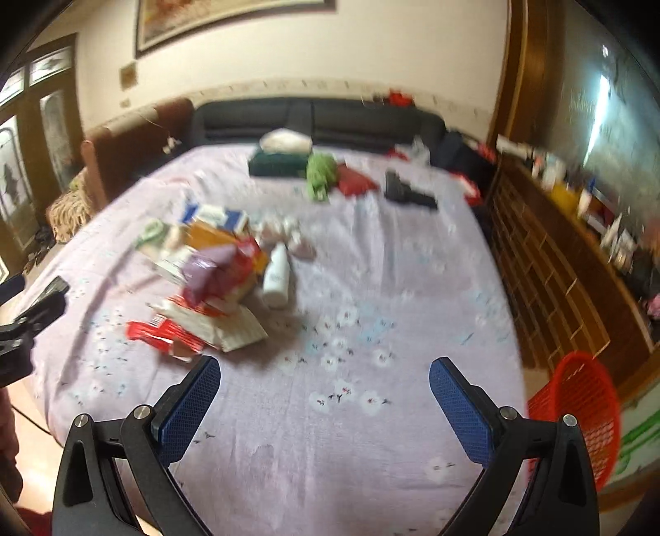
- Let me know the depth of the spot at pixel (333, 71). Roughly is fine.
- 1252 mm.
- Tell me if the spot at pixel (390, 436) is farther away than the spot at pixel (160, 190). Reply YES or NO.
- NO.
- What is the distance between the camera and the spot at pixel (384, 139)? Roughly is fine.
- 1293 mm.
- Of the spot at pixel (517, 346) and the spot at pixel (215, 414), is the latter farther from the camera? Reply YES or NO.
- NO.
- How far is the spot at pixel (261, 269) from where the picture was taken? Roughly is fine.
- 310 mm.
